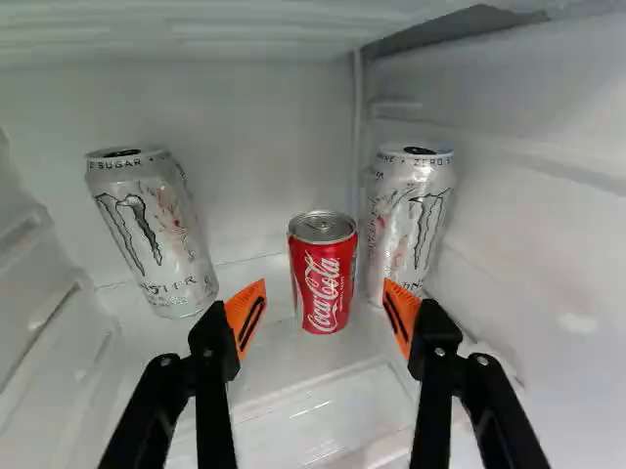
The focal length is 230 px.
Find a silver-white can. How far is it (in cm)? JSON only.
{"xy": [412, 181], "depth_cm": 16.0}
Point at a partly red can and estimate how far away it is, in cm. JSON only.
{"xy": [323, 234], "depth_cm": 17.5}
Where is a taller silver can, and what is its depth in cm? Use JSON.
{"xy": [138, 183], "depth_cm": 16.4}
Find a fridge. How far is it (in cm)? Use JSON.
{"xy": [275, 100], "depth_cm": 25.9}
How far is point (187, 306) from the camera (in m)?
0.226
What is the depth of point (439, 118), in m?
0.198
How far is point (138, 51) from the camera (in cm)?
16.6
